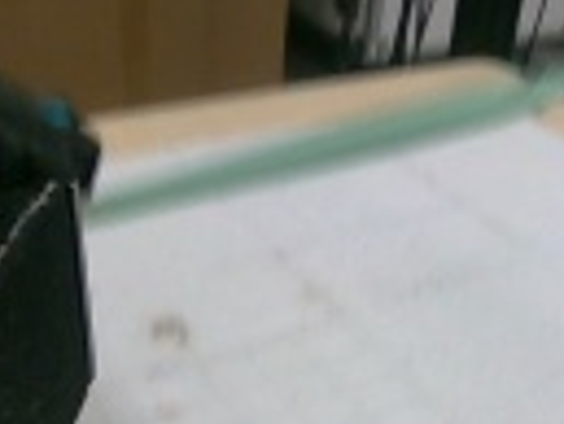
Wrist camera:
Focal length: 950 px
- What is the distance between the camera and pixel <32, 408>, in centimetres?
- about 8.9 cm
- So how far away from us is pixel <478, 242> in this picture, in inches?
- about 20.4 in
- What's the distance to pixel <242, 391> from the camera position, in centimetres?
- about 39.9 cm
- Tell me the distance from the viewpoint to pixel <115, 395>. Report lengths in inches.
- about 15.4 in
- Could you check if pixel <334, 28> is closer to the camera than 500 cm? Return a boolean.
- true
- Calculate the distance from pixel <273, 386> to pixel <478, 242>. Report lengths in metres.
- about 0.170 m
